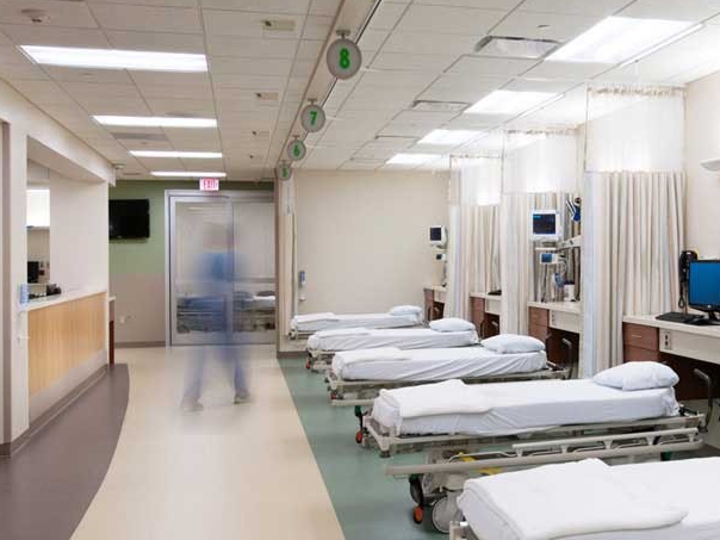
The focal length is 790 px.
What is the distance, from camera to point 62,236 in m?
11.7

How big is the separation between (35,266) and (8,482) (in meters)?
4.16

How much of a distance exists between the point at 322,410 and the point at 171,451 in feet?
6.44

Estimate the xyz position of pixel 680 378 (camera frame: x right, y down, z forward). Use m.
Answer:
(2.45, 0.83, 5.81)

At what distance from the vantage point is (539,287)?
836 cm

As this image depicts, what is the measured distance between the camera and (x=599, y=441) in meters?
4.74

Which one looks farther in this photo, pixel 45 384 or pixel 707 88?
pixel 45 384

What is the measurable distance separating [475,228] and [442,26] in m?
5.53

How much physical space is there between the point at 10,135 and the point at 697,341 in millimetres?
5874

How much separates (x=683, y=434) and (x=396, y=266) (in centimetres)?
891

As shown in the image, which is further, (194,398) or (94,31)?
(194,398)

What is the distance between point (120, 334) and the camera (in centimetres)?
1521

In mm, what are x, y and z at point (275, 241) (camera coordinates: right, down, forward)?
(-1329, -484, 13194)

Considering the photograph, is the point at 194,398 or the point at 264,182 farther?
the point at 264,182

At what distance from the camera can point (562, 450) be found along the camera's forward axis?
475cm

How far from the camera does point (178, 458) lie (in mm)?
6616

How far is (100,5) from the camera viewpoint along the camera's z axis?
495 centimetres

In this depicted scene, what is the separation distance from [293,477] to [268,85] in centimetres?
340

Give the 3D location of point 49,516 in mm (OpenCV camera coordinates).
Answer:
(-1905, 1529, 5293)

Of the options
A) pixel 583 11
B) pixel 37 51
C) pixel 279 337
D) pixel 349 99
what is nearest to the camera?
pixel 583 11

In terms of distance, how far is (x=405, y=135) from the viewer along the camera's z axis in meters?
9.60

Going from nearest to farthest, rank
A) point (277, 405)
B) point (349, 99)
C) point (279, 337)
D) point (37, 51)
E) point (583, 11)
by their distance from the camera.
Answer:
point (583, 11), point (37, 51), point (349, 99), point (277, 405), point (279, 337)

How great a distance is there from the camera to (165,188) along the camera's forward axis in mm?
15461
